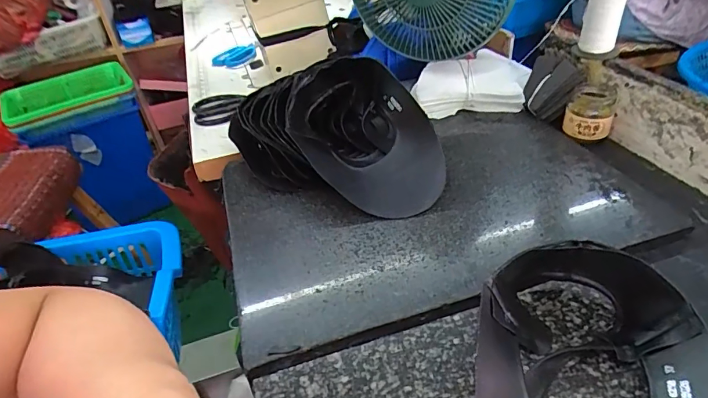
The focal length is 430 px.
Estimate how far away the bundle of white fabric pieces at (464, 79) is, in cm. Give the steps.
Edges: (412, 87), (529, 77)
Physical span ≈ 18.5 cm
Span in the image = √((529 − 412)² + (87 − 77)²) = 117 px
Depth = focal length × physical span ÷ span in the image = 430 × 18.5 ÷ 117 = 68.0 cm
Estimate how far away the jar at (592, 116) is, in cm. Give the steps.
Edges: (589, 85), (589, 141)
Physical span ≈ 7.9 cm
Span in the image = 141 − 85 = 56 px
Depth = focal length × physical span ÷ span in the image = 430 × 7.9 ÷ 56 = 60.7 cm
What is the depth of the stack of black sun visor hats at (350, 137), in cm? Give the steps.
Edges: (228, 136), (437, 136)
Physical span ≈ 26.7 cm
Span in the image = 437 − 228 = 209 px
Depth = focal length × physical span ÷ span in the image = 430 × 26.7 ÷ 209 = 54.9 cm
